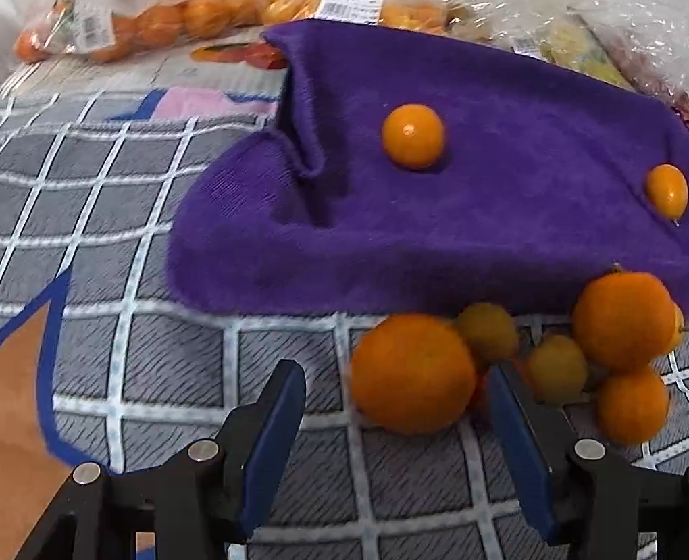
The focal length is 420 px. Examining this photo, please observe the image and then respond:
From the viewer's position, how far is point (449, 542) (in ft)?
0.372

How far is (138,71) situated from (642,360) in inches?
13.82

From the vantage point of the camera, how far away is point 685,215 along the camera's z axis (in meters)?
0.228

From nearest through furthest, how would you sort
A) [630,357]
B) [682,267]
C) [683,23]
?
[630,357] < [682,267] < [683,23]

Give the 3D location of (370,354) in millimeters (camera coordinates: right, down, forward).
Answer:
(8, 23, 128)

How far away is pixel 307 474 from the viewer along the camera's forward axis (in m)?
0.123

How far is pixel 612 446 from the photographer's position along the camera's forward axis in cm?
13.6

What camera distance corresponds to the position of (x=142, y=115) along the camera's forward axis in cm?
22.0

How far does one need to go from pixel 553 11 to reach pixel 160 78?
1.105ft

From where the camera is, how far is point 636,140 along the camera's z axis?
0.277 meters

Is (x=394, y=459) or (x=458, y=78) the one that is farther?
(x=458, y=78)

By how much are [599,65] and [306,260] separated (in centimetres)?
34.6

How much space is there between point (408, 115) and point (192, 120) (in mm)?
126

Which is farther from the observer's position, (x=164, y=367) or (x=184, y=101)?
(x=184, y=101)

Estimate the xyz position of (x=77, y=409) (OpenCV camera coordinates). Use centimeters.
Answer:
(-9.6, 4.6, 12.1)

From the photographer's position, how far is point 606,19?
272 millimetres

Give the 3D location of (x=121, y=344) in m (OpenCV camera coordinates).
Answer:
(-0.082, 0.024, 0.135)

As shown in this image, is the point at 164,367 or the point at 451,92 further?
the point at 451,92

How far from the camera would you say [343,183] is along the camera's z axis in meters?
0.200

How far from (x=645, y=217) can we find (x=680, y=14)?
21.2 cm

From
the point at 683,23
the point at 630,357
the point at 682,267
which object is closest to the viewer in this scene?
the point at 630,357

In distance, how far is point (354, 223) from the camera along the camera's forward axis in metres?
0.185
